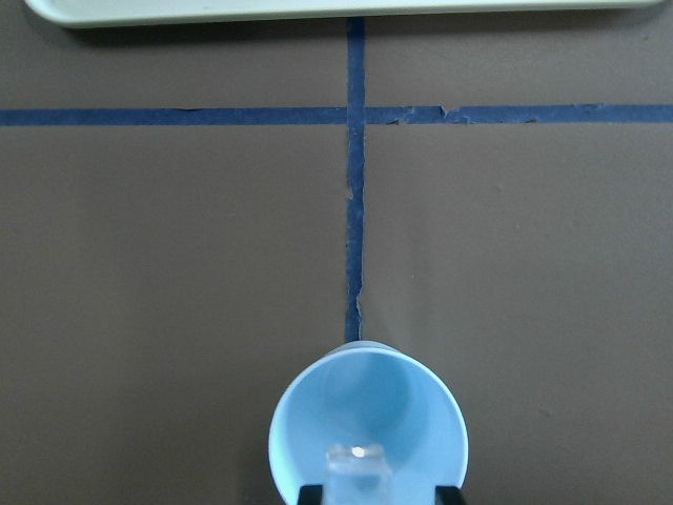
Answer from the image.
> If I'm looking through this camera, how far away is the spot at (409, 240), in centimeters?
27.0 cm
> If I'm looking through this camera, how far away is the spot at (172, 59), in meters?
0.279 m
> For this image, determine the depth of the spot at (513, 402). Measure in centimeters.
26.5 cm
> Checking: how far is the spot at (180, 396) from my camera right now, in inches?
10.8 in
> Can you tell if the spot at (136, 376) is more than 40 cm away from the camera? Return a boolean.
false
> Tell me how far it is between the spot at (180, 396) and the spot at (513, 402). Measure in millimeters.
185 mm
